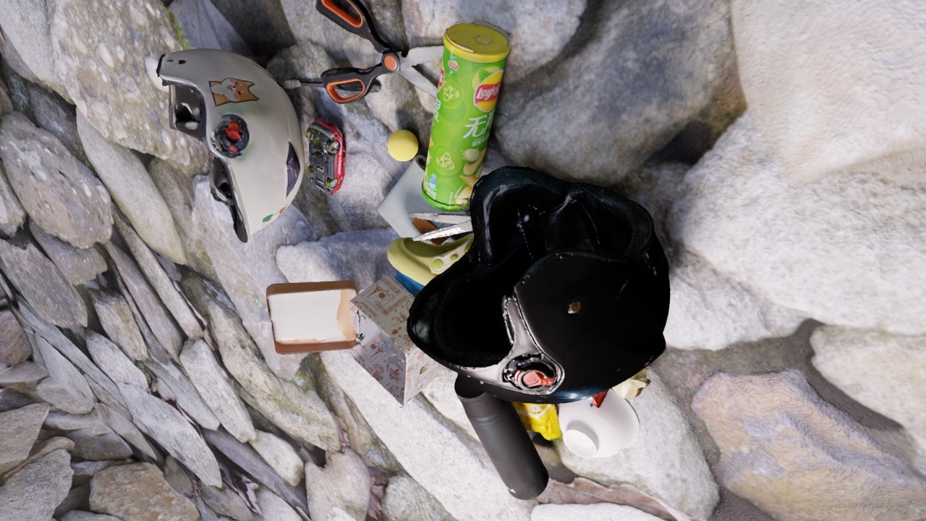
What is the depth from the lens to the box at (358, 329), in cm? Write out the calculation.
Opposite edges: (266, 293), (438, 366)
Actual size parallel to the image plane: about 28.8 cm
Size in pixels = sqrt((438 - 266)^2 + (366 - 293)^2) = 187 px
Focal length: about 660 px
Depth = focal length * actual size / size in pixels = 660 * 28.8 / 187 = 101.6 cm
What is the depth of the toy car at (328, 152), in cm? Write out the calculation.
Opposite edges: (324, 120), (327, 194)
Actual size parallel to the image plane: about 10.7 cm
Size in pixels = sqrt((327 - 324)^2 + (194 - 120)^2) = 74 px
Depth = focal length * actual size / size in pixels = 660 * 10.7 / 74 = 95.4 cm
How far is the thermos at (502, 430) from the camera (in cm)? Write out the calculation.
Opposite edges: (462, 376), (530, 499)
Actual size parallel to the image plane: about 20.4 cm
Size in pixels = sqrt((530 - 462)^2 + (499 - 376)^2) = 141 px
Depth = focal length * actual size / size in pixels = 660 * 20.4 / 141 = 95.5 cm
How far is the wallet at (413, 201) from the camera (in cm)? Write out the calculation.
Opposite edges: (412, 159), (458, 223)
Actual size parallel to the image plane: about 10.8 cm
Size in pixels = sqrt((458 - 412)^2 + (223 - 159)^2) = 79 px
Depth = focal length * actual size / size in pixels = 660 * 10.8 / 79 = 90.2 cm
